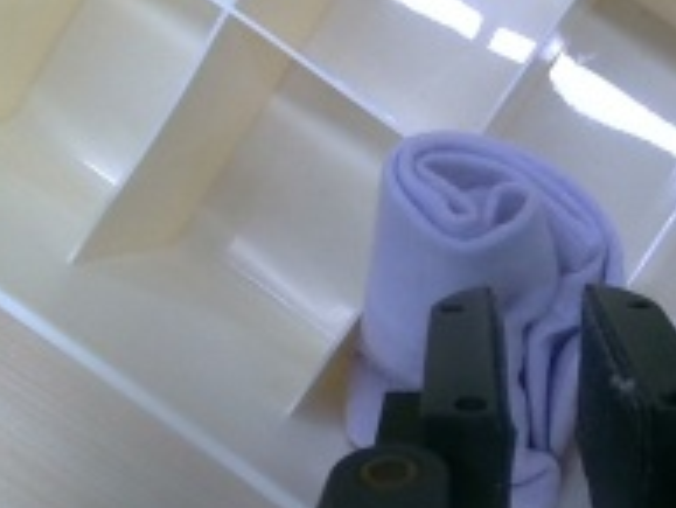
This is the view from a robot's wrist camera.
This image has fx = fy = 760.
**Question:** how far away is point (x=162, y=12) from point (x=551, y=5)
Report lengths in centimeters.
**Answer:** 10.3 centimeters

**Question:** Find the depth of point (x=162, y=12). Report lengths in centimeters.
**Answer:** 21.7 centimeters

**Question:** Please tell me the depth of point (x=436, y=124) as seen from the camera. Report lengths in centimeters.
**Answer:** 20.0 centimeters

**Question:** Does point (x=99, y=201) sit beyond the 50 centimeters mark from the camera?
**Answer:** no

